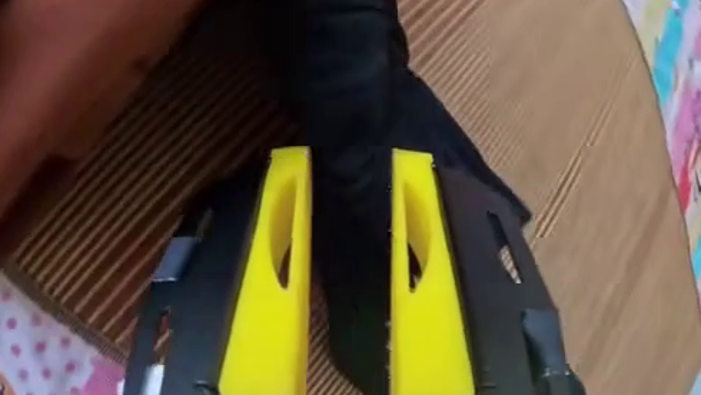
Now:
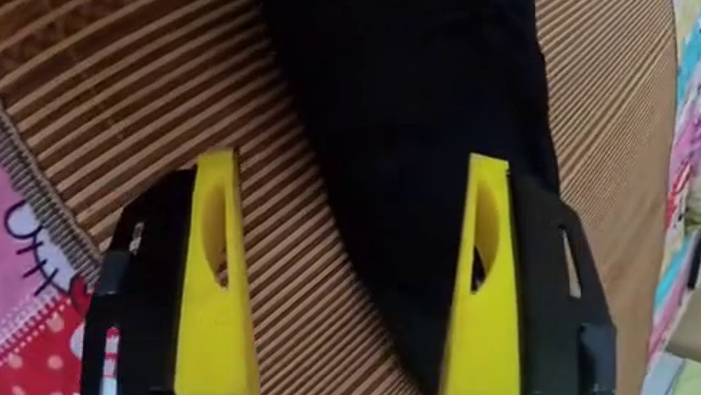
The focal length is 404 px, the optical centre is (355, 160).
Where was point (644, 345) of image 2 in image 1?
[695, 310]
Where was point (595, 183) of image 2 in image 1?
[571, 232]
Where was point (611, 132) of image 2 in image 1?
[578, 184]
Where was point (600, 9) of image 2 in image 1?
[539, 94]
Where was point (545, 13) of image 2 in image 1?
[478, 141]
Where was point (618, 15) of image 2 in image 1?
[562, 83]
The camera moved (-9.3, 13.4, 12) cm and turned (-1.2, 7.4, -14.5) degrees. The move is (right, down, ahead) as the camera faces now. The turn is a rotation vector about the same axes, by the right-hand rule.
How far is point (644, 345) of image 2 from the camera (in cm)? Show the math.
In image 1: (695, 310)
Lens distortion: too large to triangulate
Estimated depth ≈ 97.0 cm
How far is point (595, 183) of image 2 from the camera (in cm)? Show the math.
In image 1: (571, 232)
Lens distortion: too large to triangulate
Estimated depth ≈ 46.5 cm
